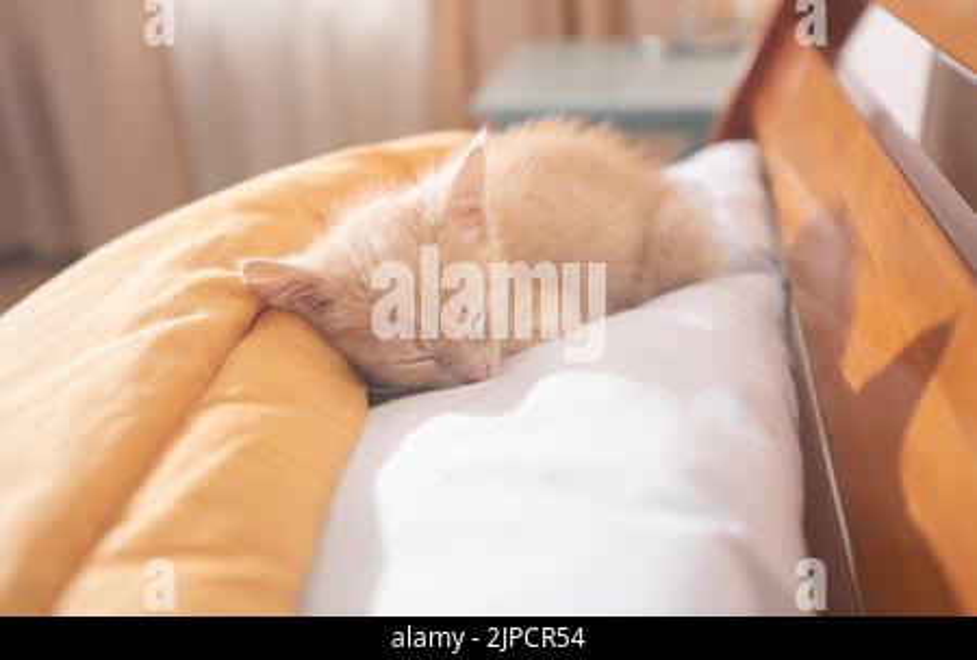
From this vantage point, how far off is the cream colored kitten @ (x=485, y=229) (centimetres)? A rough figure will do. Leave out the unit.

75

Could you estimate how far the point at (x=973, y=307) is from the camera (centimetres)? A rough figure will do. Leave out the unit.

52

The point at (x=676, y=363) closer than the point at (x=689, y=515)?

nope

